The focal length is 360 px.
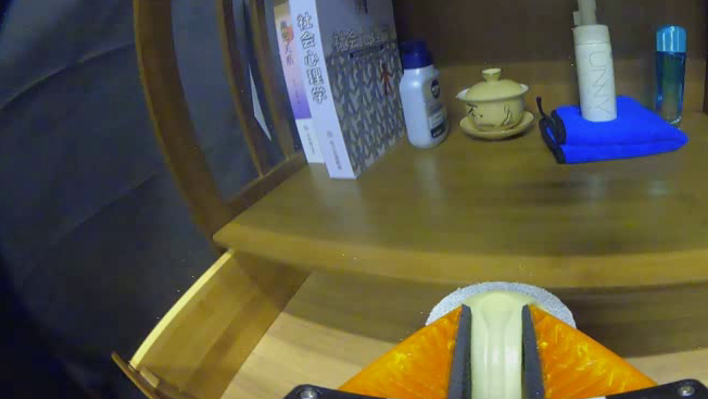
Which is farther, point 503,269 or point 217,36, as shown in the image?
point 217,36

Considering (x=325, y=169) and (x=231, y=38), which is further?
(x=325, y=169)

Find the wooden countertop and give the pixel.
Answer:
(538, 223)

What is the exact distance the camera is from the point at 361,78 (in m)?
0.36

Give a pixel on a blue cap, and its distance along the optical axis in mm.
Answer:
(416, 54), 343 mm

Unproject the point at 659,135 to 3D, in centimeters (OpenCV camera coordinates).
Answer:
(27.9, -6.5, 23.5)

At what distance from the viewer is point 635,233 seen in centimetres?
17.4

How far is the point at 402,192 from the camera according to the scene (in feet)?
1.04

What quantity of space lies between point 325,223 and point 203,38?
0.23 meters

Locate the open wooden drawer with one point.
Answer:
(311, 348)

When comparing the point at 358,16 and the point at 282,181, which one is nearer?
the point at 358,16

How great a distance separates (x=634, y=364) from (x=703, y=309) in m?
0.10

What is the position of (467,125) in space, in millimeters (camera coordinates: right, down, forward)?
(128, -97, 383)

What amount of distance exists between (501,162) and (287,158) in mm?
248

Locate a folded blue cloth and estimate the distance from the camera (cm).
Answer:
(616, 135), 25.7 cm

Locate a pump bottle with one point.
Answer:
(594, 59)

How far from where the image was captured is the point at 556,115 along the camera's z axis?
0.35 meters

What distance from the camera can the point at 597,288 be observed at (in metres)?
0.16

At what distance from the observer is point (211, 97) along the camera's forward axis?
1.047ft

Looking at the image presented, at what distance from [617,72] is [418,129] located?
280mm

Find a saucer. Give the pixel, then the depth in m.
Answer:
(496,135), 0.356 m

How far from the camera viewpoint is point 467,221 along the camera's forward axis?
25.1cm

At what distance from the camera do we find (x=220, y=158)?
1.115 ft
